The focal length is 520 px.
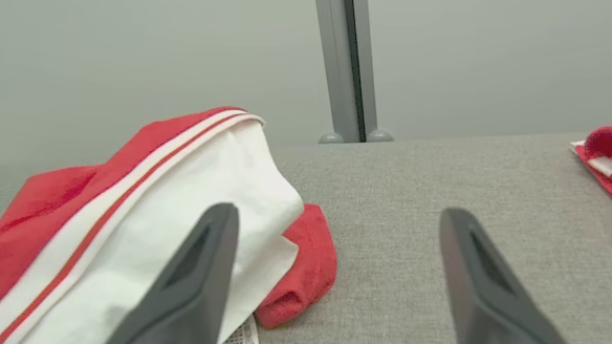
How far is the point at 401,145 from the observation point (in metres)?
0.416

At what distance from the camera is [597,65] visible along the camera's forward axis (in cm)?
60.6

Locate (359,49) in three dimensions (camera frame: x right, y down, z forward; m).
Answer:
(0.069, -0.159, 0.665)

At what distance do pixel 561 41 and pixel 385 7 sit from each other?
0.218 metres

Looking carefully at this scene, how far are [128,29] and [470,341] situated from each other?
2.367 feet

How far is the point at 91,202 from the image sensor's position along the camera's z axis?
0.221m

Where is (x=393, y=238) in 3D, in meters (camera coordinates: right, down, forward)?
(0.049, 0.037, 0.285)

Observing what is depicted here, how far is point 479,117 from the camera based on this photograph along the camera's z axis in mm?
672

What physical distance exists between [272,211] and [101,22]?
60.3 cm

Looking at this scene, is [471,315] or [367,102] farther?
[367,102]

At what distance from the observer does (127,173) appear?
23.2 cm

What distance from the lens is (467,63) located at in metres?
0.640

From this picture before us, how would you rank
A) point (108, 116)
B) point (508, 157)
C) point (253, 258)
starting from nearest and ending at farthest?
point (253, 258) → point (508, 157) → point (108, 116)

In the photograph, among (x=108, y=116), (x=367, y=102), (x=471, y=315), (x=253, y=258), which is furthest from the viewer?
(x=108, y=116)

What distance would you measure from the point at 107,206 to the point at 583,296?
216 millimetres

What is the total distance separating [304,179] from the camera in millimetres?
370

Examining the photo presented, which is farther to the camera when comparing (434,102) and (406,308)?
(434,102)

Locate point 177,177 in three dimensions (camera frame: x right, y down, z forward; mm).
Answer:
(-56, 2, 229)

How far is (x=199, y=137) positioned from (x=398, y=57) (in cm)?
47.0

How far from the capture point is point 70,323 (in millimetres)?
195

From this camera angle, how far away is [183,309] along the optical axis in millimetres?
80

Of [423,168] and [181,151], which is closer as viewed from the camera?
[181,151]

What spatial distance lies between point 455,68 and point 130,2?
0.433m
